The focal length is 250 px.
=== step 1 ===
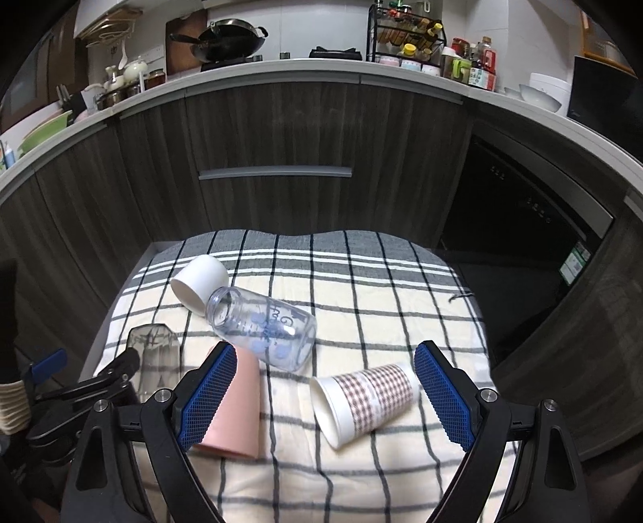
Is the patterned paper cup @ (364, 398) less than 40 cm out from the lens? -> yes
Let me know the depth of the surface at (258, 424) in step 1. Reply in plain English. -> It's about 19.5 cm away.
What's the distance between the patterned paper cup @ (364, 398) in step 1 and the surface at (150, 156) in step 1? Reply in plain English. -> I get 109.1 cm.
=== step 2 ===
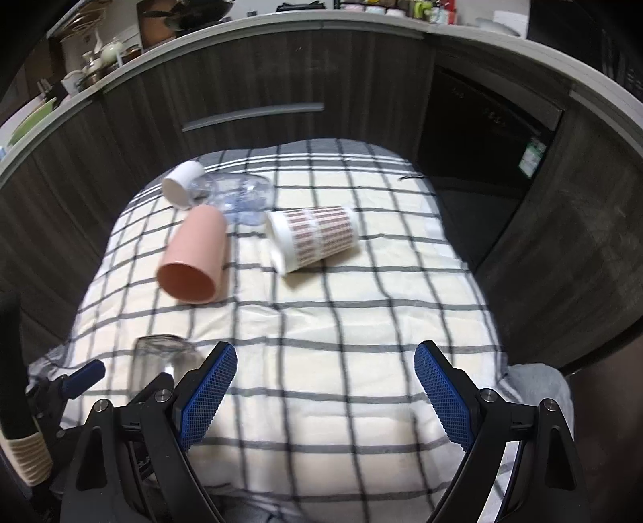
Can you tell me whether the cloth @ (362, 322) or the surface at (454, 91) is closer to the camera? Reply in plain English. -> The closer one is the cloth @ (362, 322).
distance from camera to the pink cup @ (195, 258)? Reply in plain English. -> It's 21.9 cm away.
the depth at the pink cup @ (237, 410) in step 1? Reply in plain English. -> Maybe 18.1 cm.
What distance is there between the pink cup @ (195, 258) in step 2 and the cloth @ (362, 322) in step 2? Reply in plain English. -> Estimated: 18.0 cm.
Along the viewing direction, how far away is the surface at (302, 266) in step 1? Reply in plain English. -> Close to 39.1 cm.
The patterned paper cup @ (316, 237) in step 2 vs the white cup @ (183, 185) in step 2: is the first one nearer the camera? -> yes
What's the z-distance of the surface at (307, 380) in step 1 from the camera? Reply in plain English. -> It's roughly 26.4 cm from the lens.
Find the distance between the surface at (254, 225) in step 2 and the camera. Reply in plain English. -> The camera is 31.0 cm from the surface at (254, 225) in step 2.
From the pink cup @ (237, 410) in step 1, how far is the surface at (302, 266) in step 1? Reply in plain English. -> About 25.0 cm, straight-line.
